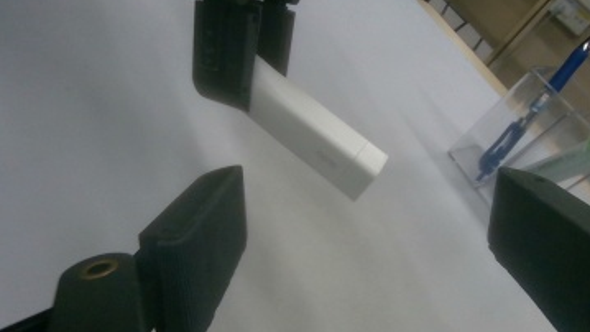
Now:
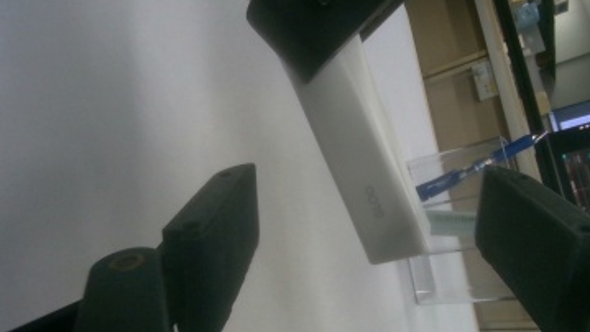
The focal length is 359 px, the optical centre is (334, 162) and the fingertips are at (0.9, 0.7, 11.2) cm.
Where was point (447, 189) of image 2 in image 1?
[514, 145]
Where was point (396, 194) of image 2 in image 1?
[340, 151]
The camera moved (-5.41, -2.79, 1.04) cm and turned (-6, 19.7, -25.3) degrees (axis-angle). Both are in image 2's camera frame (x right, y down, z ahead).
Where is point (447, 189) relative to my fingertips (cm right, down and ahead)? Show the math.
In image 1: (514, 145)
Lens distortion: small
Corrected for the turn = (514, 145) rotated by (6, -19.7, 25.3) degrees = (380, 157)
Parallax in x = 380 - 447 = -67 px
Pixels from centre = 380 - 334 = 46 px
Depth = (focal length · move right - pixels from centre · move ahead) / parallax = (359 · (-5.41) - 46 · 1.04) / (-67) = (-1942.19 - 47.84) / (-67) = -1990.03 / (-67) = 29.7 cm
Right of the camera = (x - centre x) · depth / focal length = (447 - 334) · 29.7 / 359 = 9.3 cm
Down from the camera = (y - centre y) · depth / focal length = (189 - 162) · 29.7 / 359 = 2.2 cm
From the fingertips = (right, down, depth) - fingertips = (9.3, 2.2, 29.7) - (0.9, 0.7, 11.2) = (8.4, 1.5, 18.5) cm
Between the fingers? no
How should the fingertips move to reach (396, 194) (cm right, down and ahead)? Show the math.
In image 1: (340, 151)
Lens distortion: small
Corrected for the turn = (340, 151) rotated by (6, -19.7, 25.3) degrees = (229, 88)
Parallax in x = 229 - 396 = -167 px
Pixels from centre = 229 - 334 = -105 px
Depth = (focal length · move right - pixels from centre · move ahead) / parallax = (359 · (-5.41) - (-105) · 1.04) / (-167) = (-1942.19 - (-109.2)) / (-167) = -1832.99 / (-167) = 11.0 cm
Right of the camera = (x - centre x) · depth / focal length = (396 - 334) · 11.0 / 359 = 1.9 cm
Down from the camera = (y - centre y) · depth / focal length = (194 - 162) · 11.0 / 359 = 1.0 cm
From the fingertips = (right, down, depth) - fingertips = (1.9, 1.0, 11.0) - (0.9, 0.7, 11.2) = (1.0, 0.3, -0.2) cm
Between the fingers? yes
